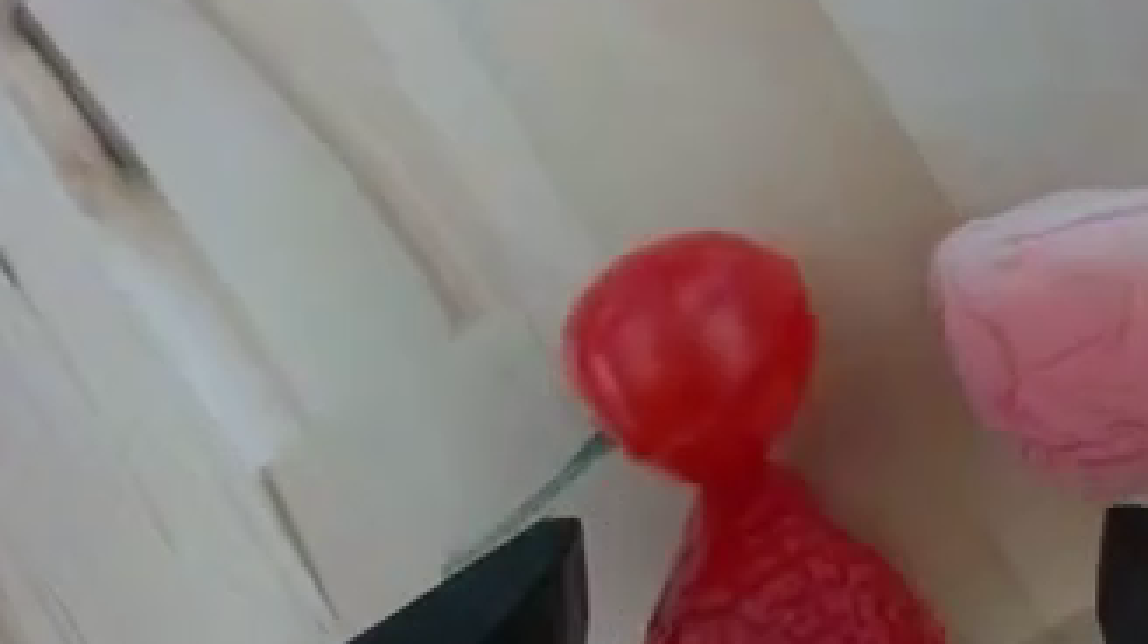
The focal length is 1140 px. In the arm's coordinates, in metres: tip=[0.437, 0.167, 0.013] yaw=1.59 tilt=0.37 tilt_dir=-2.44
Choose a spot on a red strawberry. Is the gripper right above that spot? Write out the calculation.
Red strawberry: pixel (785, 642)
Going straight down, the gripper lands at: (837, 563)
Offset right in the picture ≈ -0.003 m
Offset up in the picture ≈ -0.005 m
Picture right, in the arm's axes = (cos(yaw), sin(yaw)) = (cos(1.59), sin(1.59)) = (-0.019, 1.000)
Picture up, in the arm's axes = (-sin(yaw), cos(yaw)) = (-1.000, -0.019)
Move = offset right × picture right + offset up × picture up = -0.003 × (-0.019, 1.000) + (-0.005) × (-1.000, -0.019) = (0.005, -0.003) m
Goal = tip + move = (0.437, 0.167) + (0.005, -0.003) = (0.442, 0.164) m
Distance to move = √(0.005² + (-0.003)²) = 0.006 m
Lined up (within 0.02 m)? 0.006 < 0.02, so yes
